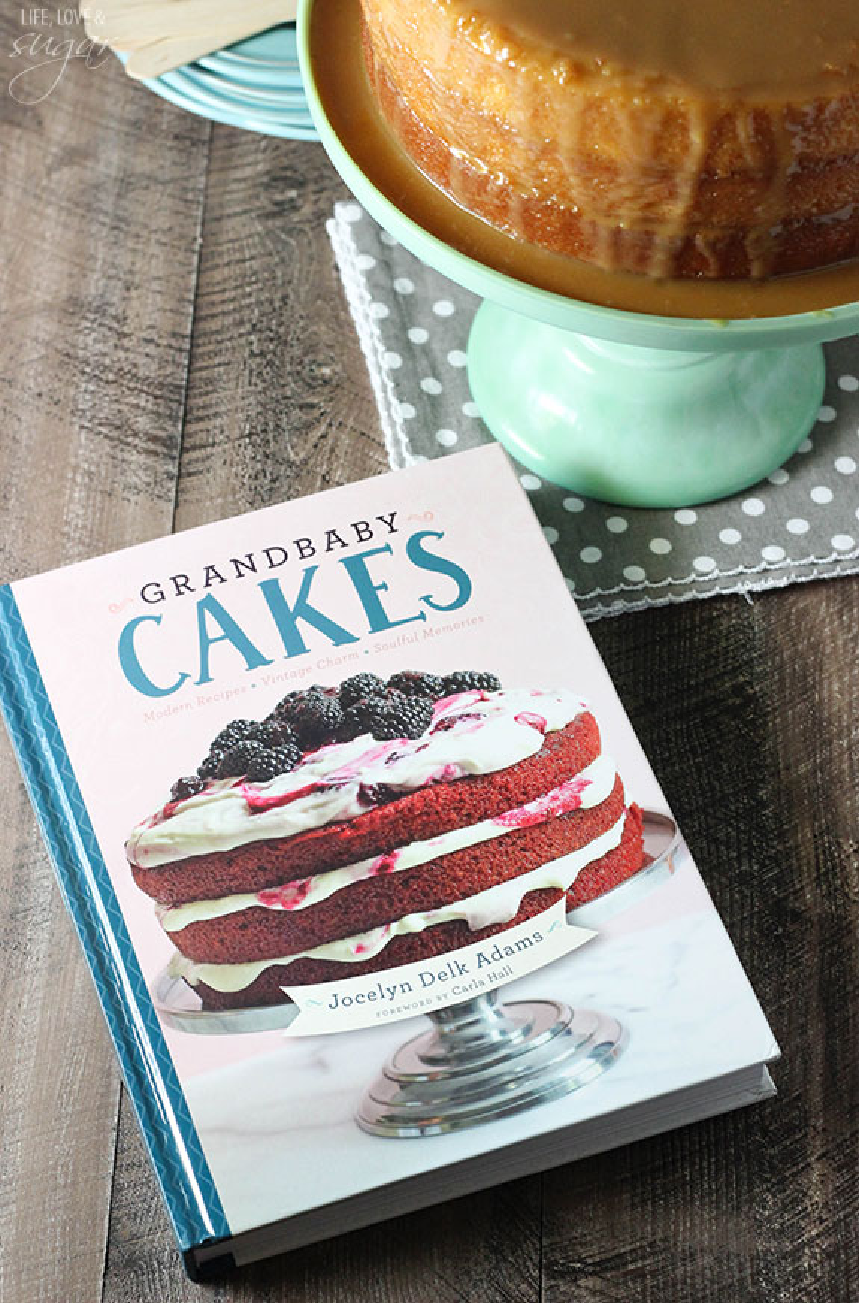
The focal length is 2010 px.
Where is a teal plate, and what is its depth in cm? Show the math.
Location: (230, 99)
Edge pixels: (121, 62), (302, 94)
Apparent span = sqrt((302 - 121)**2 + (94 - 62)**2) = 184 px
True span ~ 9.5 cm
Distance = focal length * true span / apparent span = 2010 * 9.5 / 184 = 103.8 cm
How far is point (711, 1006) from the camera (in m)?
0.781
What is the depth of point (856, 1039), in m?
0.818
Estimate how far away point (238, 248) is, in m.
1.044
